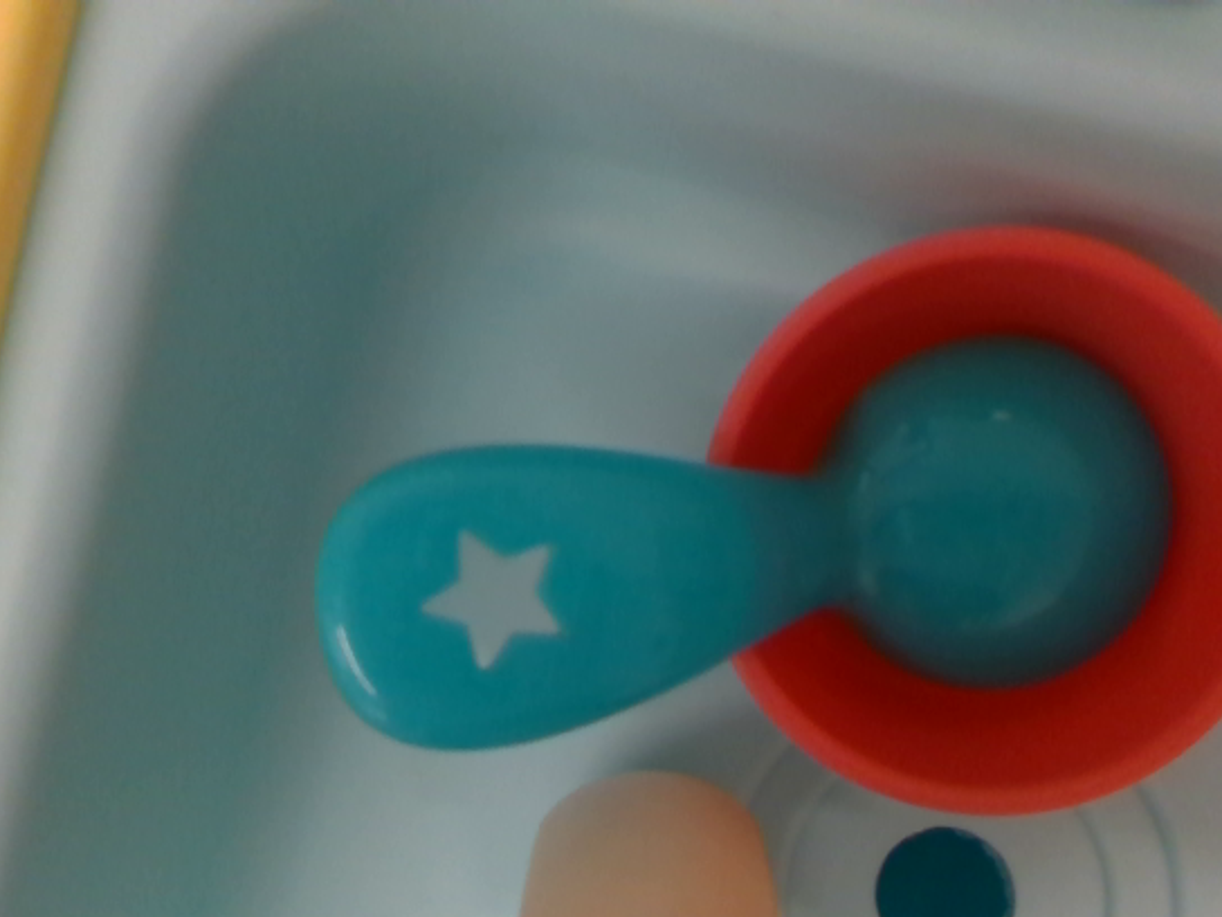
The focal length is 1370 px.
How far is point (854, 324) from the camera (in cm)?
14.6
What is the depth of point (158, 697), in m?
0.150
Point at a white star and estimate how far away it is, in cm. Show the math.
Pixel: (495, 601)
Endpoints: (439, 593), (551, 615)
Size in pixels = √((551 - 439)² + (615 - 593)²) = 114 px
True size ≈ 1.0 cm
Distance = focal length × true size / size in pixels = 1370 × 1.0 / 114 = 12.0 cm
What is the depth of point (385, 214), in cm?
16.5
